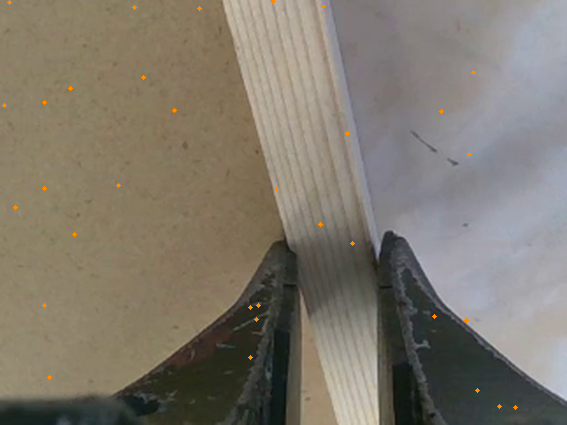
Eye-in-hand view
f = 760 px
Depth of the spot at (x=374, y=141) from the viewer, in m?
0.150m

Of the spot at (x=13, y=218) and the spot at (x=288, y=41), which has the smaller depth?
the spot at (x=288, y=41)

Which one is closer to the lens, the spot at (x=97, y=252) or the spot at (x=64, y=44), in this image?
the spot at (x=64, y=44)

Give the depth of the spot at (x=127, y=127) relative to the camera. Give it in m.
0.143m

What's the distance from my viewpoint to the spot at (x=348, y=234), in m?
0.144m

